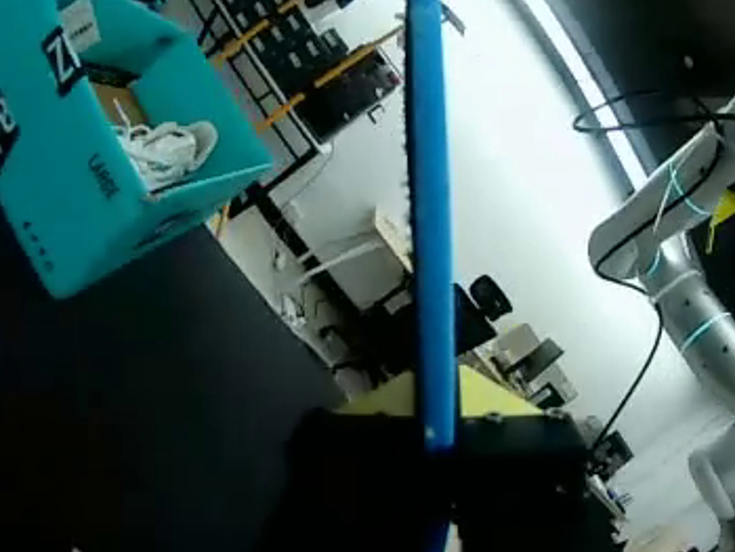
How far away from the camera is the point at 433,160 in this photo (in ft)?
0.232

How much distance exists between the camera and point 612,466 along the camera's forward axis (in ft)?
11.767

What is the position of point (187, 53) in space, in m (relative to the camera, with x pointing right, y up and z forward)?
(-0.307, 0.345, 0.615)

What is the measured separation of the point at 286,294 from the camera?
2.887m

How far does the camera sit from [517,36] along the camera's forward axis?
281.6 cm

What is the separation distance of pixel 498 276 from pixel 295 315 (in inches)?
63.72

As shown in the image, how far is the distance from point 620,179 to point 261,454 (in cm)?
356.0

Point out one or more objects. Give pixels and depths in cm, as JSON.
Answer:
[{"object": "insole", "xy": [425, 139], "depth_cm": 7.0}]

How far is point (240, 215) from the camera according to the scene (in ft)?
9.758

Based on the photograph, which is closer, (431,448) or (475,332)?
(431,448)

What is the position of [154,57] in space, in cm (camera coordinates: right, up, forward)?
(-37.0, 34.2, 61.1)

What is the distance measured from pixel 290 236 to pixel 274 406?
9.288 feet

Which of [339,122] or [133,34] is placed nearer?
[133,34]

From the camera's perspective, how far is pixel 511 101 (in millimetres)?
2968

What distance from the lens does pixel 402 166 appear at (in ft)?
10.309

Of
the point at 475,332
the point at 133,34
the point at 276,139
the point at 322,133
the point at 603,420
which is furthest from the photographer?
the point at 603,420

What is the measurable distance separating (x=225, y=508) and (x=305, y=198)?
300.5 centimetres

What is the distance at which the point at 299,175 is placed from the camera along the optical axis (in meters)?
3.173
